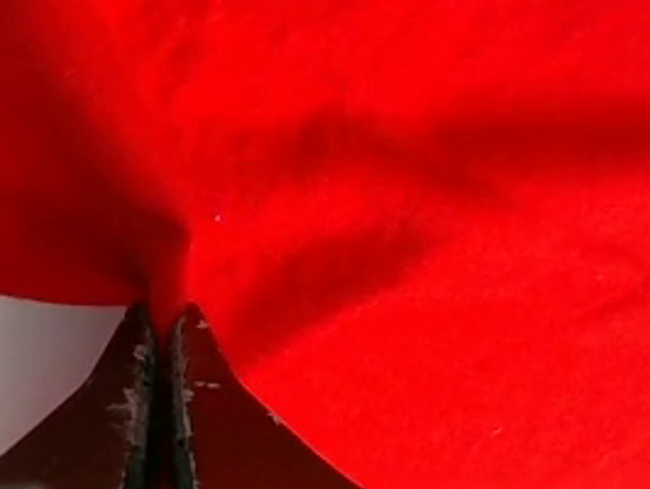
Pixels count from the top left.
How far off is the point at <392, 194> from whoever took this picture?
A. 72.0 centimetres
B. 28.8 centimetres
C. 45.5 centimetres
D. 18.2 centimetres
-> D.
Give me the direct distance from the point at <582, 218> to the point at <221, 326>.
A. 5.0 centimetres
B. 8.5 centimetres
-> B.
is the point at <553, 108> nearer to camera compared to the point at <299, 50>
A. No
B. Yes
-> A.
